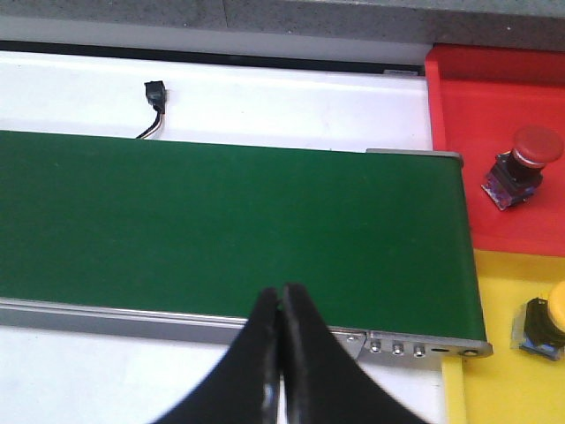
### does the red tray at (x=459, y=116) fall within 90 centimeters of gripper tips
Yes.

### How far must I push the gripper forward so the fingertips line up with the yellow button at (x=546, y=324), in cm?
15.8 centimeters.

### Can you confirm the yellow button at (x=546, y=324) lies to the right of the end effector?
Yes.

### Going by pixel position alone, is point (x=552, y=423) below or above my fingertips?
Below.

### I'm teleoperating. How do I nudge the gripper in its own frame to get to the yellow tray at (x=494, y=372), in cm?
Right by 15.8 centimeters, then down by 16.6 centimeters, then forward by 16.8 centimeters.

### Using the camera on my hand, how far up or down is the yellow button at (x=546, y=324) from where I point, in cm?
Down by 11.5 centimeters.

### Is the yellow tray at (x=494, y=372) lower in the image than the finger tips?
Yes.

